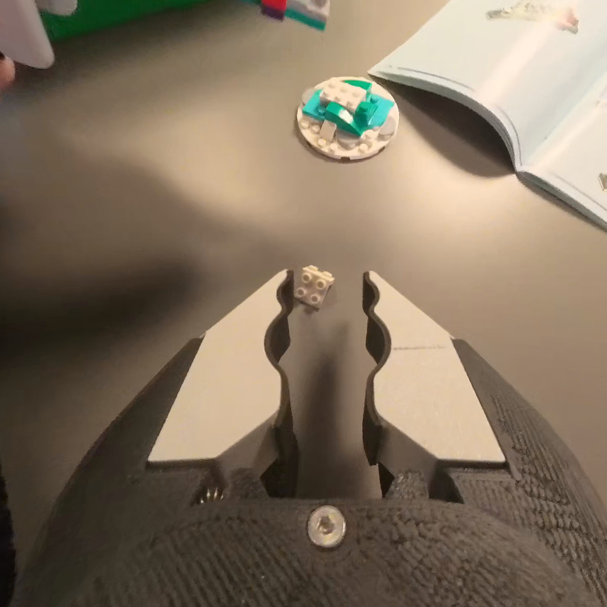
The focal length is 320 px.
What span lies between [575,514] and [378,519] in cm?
3.4

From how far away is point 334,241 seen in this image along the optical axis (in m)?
0.178

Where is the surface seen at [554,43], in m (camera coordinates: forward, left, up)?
(0.178, -0.149, 0.153)

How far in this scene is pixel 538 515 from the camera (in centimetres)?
5.2

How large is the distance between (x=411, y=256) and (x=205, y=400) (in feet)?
0.438

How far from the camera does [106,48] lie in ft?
0.785

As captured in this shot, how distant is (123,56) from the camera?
23.5cm

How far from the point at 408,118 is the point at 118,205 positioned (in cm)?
18.4

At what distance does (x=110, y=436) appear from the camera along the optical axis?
7.2 cm

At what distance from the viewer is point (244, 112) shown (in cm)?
21.2

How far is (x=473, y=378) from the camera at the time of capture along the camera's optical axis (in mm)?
78

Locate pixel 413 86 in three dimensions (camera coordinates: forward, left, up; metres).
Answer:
(0.209, -0.074, 0.144)

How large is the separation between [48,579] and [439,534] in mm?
59

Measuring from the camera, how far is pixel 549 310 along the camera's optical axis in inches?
6.11

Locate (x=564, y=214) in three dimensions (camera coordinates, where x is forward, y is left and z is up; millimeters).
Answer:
(172, -150, 51)

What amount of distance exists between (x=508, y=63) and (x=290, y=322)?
0.195m

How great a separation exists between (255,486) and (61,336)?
160mm

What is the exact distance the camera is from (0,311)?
0.180m
